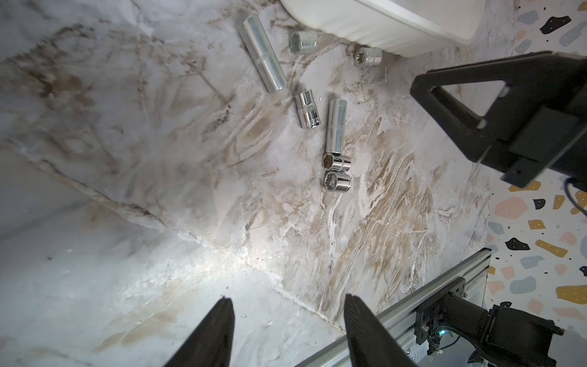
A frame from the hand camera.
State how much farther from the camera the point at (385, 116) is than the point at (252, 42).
around 10.7 cm
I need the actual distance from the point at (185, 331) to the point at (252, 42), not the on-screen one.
around 20.7 cm
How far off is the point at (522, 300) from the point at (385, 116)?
around 66.7 cm
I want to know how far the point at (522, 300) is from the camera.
around 53.8 cm
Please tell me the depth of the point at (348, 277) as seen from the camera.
around 25.4 cm
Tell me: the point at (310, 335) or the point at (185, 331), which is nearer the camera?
the point at (185, 331)
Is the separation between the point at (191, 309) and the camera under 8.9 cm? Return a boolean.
false
